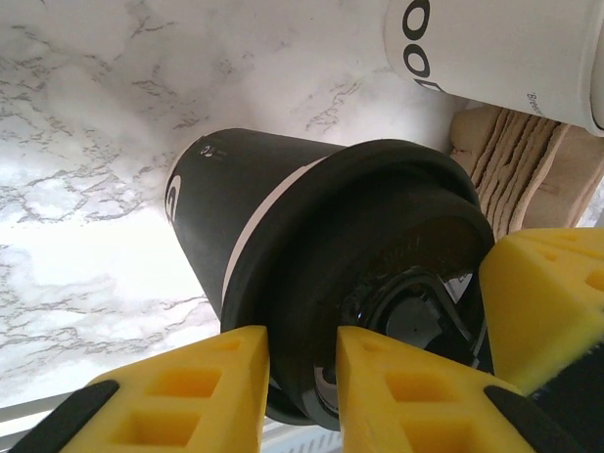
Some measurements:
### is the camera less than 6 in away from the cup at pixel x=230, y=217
Yep

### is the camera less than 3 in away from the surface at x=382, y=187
Nope

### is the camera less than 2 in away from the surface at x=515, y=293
Nope

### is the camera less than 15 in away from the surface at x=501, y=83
Yep

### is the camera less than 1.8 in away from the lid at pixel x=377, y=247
Nope

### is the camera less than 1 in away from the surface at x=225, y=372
Nope

